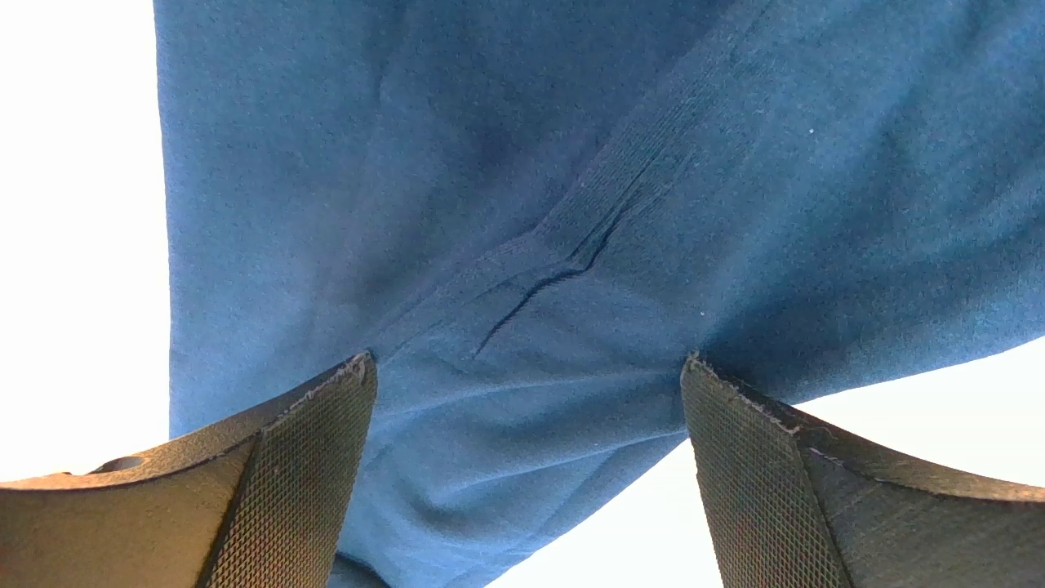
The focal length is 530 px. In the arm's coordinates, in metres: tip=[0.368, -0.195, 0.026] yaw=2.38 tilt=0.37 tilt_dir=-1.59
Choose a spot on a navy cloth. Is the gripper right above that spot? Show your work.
Navy cloth: pixel (535, 194)
Where the gripper would land: (530, 357)
Offset right in the picture ≈ -0.001 m
Offset up in the picture ≈ 0.047 m
Picture right, in the arm's axes = (cos(yaw), sin(yaw)) = (cos(2.38), sin(2.38)) = (-0.724, 0.690)
Picture up, in the arm's axes = (-sin(yaw), cos(yaw)) = (-0.690, -0.724)
Move = offset right × picture right + offset up × picture up = -0.001 × (-0.724, 0.690) + 0.047 × (-0.690, -0.724) = (-0.032, -0.035) m
Goal = tip + move = (0.368, -0.195) + (-0.032, -0.035) = (0.336, -0.230) m
Length of the move = √((-0.032)² + (-0.035)²) = 0.047 m
Lined up (within 0.02 m)? 0.047 ≥ 0.02, so no
